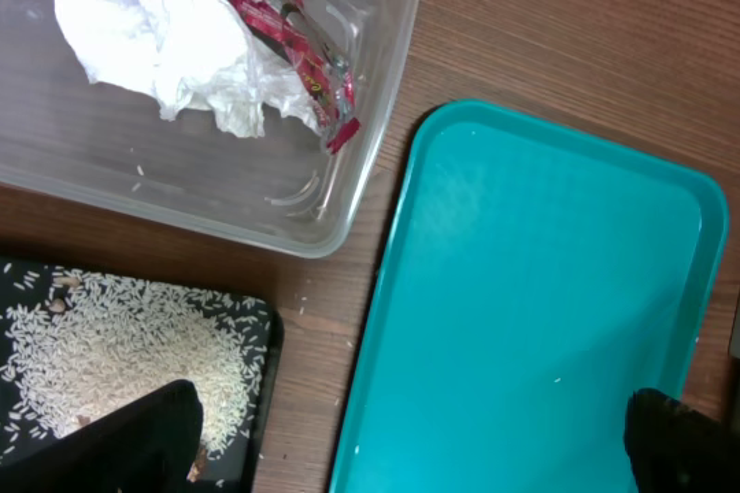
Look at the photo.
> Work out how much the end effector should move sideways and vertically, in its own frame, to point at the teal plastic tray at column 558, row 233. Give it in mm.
123 right; 85 down
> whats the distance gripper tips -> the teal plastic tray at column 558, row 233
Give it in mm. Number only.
316
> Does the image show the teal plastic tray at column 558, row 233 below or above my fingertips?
above
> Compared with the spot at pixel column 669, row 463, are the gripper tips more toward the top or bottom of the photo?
top
